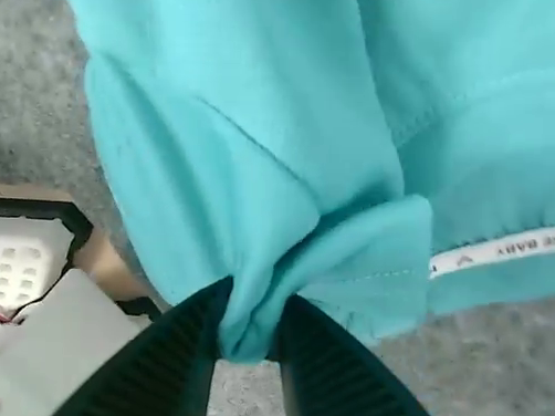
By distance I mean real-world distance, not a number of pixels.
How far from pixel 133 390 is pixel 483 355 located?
0.522 feet

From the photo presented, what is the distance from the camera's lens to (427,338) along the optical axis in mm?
203

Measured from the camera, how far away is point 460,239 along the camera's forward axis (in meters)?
0.164

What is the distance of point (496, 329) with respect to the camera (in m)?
0.195

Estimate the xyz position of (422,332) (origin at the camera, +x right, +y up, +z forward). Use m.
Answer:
(0.058, -0.050, 0.202)

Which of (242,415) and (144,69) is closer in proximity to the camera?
(144,69)

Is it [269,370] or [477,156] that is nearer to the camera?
[477,156]

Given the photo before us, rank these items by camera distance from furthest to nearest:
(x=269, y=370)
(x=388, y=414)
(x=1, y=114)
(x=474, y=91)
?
(x=269, y=370)
(x=1, y=114)
(x=474, y=91)
(x=388, y=414)

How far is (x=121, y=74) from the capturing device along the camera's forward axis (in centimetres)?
14.5

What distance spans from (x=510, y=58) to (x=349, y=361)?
0.094 meters

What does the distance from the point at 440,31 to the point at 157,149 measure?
0.085 m

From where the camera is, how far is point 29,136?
183mm

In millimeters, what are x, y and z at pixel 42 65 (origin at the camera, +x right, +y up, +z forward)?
(-78, 47, 167)

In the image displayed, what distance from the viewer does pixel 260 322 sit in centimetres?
12.8

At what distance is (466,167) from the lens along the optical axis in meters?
0.151

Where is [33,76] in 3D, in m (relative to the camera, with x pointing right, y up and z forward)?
(-0.083, 0.044, 0.170)

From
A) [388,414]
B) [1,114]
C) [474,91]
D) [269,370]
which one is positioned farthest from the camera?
[269,370]

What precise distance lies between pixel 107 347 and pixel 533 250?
0.160m

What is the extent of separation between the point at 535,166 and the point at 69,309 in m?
0.175

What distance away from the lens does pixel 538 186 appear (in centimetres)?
15.2

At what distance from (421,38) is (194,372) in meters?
0.105

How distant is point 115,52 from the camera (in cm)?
14.4

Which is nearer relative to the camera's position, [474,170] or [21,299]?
[474,170]
